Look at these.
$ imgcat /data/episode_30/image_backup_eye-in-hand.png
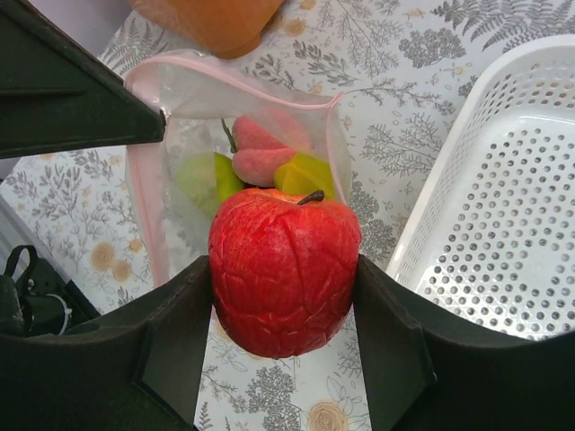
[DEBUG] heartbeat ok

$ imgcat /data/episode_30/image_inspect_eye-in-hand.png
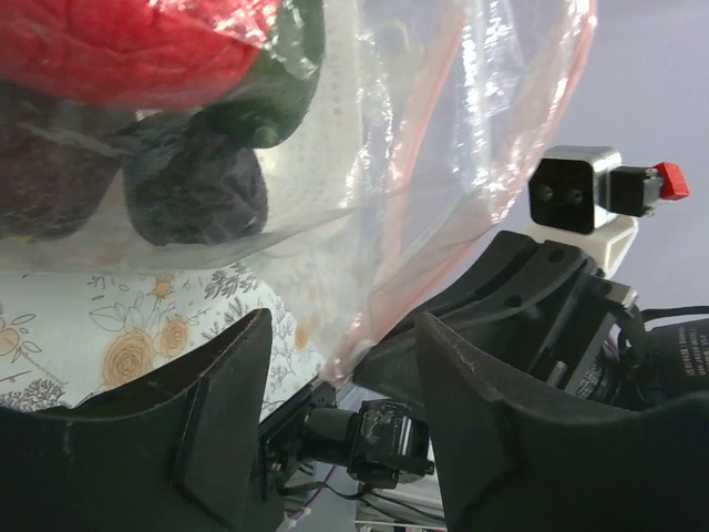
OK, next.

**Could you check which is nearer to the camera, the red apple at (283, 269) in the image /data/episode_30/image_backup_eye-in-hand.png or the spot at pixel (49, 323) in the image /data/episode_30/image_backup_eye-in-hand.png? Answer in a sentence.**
The red apple at (283, 269) in the image /data/episode_30/image_backup_eye-in-hand.png is closer.

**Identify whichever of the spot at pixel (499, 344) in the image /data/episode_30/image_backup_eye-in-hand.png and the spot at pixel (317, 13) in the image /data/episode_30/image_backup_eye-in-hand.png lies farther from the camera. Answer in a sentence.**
That's the spot at pixel (317, 13) in the image /data/episode_30/image_backup_eye-in-hand.png.

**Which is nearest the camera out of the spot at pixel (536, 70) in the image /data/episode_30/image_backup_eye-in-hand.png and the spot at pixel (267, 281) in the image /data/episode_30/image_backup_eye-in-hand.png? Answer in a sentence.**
The closer one is the spot at pixel (267, 281) in the image /data/episode_30/image_backup_eye-in-hand.png.

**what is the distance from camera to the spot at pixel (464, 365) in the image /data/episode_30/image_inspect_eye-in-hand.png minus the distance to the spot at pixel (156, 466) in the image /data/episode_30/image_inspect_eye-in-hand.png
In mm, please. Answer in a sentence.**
It's 33 mm deeper.

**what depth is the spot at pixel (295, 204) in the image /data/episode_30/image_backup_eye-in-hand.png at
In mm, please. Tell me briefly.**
129 mm.

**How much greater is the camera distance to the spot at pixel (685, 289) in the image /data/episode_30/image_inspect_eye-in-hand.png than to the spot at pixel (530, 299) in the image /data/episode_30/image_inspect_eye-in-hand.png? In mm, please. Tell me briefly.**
Around 478 mm, I think.

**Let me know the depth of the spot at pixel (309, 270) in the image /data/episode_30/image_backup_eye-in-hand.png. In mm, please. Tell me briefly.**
117 mm, roughly.

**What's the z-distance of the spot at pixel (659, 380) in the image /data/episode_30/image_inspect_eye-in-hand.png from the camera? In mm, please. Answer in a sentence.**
That's 224 mm.

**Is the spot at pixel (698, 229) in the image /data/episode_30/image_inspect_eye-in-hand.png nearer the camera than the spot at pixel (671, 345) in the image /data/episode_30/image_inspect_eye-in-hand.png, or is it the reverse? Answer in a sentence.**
The nearer one is the spot at pixel (671, 345) in the image /data/episode_30/image_inspect_eye-in-hand.png.

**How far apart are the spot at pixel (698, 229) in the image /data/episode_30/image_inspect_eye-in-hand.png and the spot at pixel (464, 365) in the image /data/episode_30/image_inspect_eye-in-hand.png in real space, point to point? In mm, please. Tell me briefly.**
759 mm or so.

